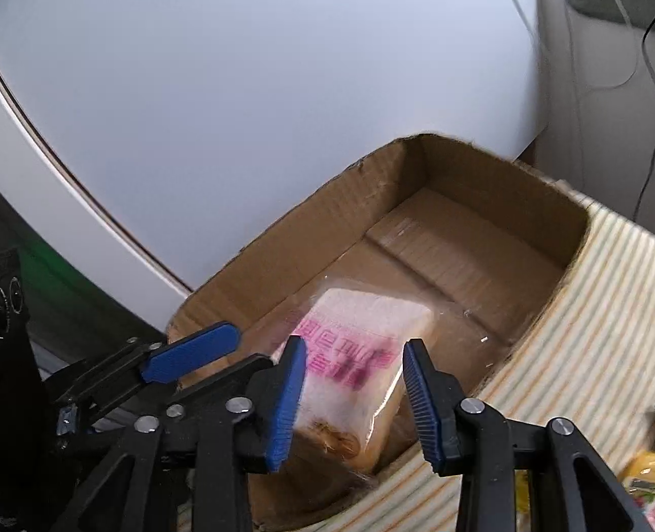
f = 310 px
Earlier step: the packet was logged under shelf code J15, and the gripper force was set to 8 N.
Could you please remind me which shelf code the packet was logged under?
Shelf code J15
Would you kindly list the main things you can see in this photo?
I can see a black and blue gripper, an open cardboard box, a packet in clear wrapping, a striped cloth, a large white curved surface and some cables.
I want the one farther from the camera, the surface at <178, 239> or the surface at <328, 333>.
The surface at <178, 239>.
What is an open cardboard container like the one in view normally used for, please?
Holding or carrying things
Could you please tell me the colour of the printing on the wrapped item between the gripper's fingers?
The printing is pink.
